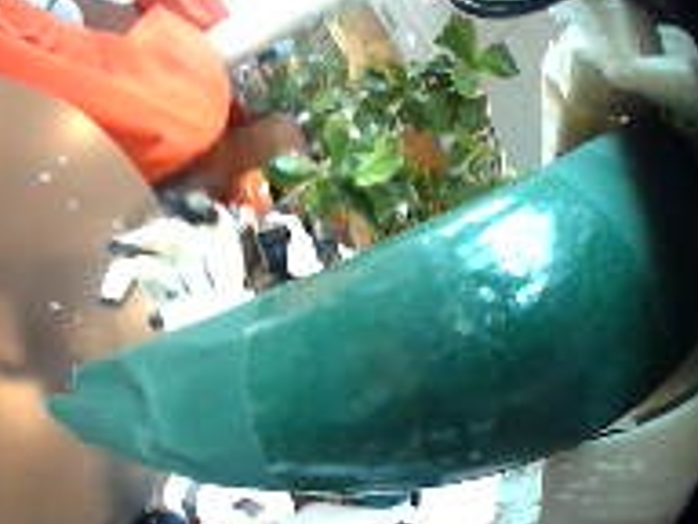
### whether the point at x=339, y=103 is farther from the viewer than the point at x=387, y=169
yes

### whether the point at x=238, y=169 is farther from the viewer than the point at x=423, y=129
yes

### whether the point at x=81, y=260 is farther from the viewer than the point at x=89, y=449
yes

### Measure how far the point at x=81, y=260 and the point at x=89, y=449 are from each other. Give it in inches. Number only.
13.2

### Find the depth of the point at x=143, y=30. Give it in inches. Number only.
41.9

